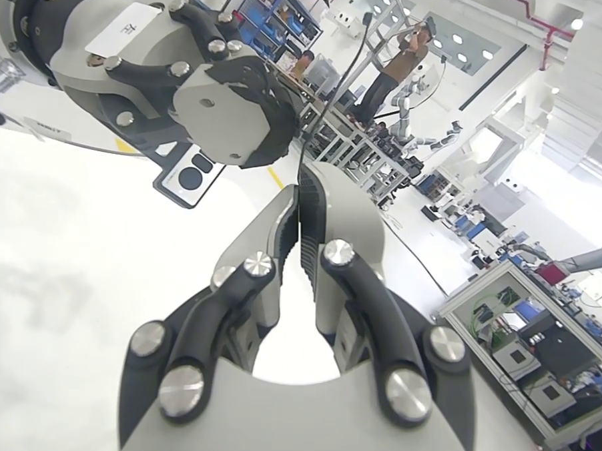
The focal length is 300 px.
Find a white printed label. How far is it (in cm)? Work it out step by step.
Pixel: (130, 22)
Edge pixels: (97, 54), (148, 5)
Size in pixels = √((148 − 97)² + (54 − 5)²) = 71 px
Physical size ≈ 3.7 cm
Distance from the camera = focal length × physical size / size in pixels = 300 × 3.7 / 71 = 15.6 cm
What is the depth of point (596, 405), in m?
2.32
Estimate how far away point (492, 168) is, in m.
6.08
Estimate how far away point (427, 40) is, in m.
3.94
